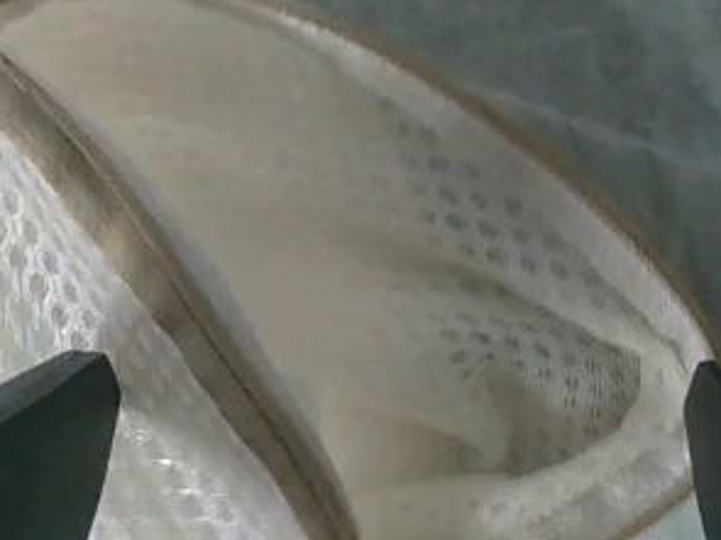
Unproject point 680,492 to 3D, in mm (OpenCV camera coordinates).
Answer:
(50, 34, 160)

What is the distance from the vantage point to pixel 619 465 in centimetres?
15.5

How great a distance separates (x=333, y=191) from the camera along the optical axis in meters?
0.16

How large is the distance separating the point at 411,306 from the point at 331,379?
17 millimetres

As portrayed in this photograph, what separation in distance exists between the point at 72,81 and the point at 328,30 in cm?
4.0

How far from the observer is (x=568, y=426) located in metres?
0.16

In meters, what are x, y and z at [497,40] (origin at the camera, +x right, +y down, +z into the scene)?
(0.022, -0.037, 0.169)

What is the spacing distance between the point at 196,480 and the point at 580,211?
6.8cm

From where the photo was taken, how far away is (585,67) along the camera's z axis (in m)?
0.16

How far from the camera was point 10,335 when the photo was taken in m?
0.15

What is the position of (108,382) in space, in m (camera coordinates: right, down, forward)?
(-0.034, 0.015, 0.147)

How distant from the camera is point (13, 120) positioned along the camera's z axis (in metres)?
0.14

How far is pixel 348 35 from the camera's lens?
16.5 centimetres

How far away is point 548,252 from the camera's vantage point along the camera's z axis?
15.9cm

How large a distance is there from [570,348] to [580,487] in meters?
0.02

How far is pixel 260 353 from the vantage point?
0.440ft
